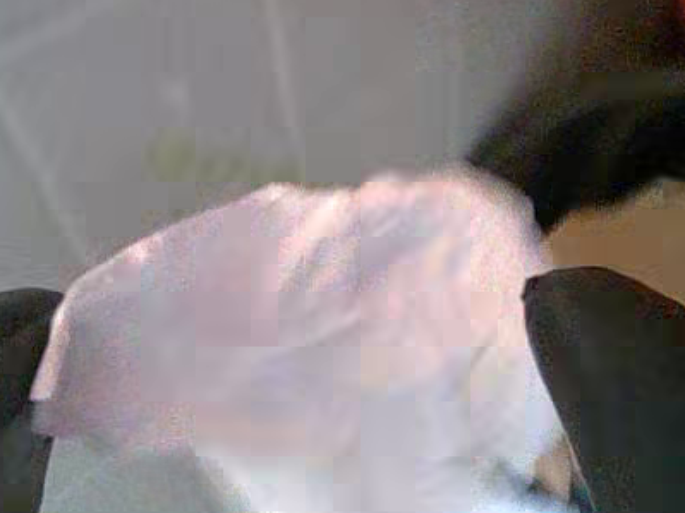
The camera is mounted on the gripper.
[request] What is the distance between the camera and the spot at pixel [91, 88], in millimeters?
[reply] 196
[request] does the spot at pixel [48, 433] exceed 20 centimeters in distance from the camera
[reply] Nope.
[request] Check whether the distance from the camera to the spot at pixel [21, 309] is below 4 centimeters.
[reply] Nope.
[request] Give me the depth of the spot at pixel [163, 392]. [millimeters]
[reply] 98
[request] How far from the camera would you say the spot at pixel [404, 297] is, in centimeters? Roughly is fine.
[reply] 12
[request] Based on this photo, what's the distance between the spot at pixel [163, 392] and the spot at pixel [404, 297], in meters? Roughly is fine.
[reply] 0.04
